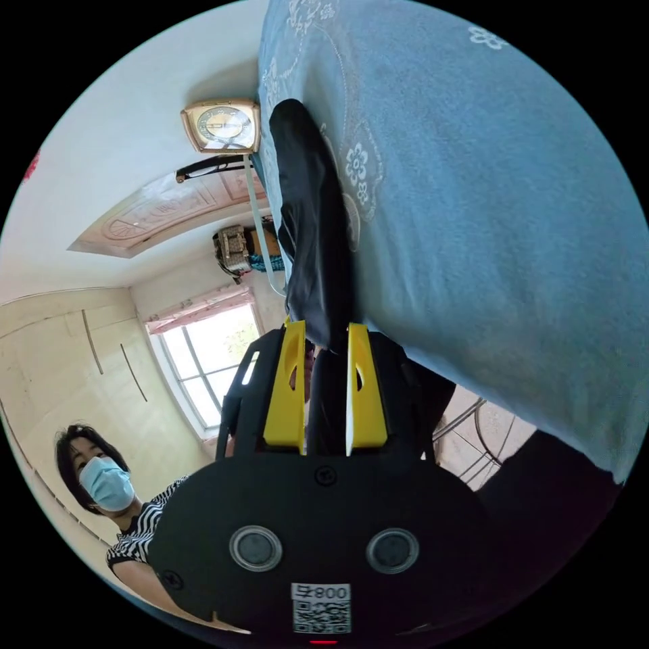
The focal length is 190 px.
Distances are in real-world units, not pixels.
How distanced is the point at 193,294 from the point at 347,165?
3881 mm

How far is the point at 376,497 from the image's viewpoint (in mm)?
39

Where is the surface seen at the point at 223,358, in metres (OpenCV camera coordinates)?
(-2.308, 0.621, 3.797)

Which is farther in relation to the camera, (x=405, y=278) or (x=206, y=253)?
(x=206, y=253)

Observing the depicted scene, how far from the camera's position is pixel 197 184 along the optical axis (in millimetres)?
1158

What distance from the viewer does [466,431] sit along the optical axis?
0.79 metres

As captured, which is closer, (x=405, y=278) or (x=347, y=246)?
(x=405, y=278)

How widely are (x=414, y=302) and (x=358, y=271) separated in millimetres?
95

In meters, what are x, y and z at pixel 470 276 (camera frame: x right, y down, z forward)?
(0.076, -0.028, 0.081)

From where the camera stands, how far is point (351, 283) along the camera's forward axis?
226 mm

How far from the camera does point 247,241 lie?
2.41 metres

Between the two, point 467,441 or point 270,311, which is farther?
point 270,311

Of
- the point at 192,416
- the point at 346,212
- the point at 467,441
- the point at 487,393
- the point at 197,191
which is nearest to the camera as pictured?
the point at 487,393

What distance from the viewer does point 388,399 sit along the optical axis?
0.07 meters

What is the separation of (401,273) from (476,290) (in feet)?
0.22

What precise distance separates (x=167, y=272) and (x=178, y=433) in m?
3.52

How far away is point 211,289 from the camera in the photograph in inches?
122.38

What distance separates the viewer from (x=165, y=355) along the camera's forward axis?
3.38m

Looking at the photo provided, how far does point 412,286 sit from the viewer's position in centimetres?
12.9

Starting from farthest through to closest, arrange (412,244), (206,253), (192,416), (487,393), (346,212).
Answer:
(192,416), (206,253), (346,212), (412,244), (487,393)

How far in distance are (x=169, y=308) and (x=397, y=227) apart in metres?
4.25

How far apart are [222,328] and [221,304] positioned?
59.4 centimetres

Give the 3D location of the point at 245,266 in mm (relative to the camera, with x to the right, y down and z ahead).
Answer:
(-1224, -948, 2584)
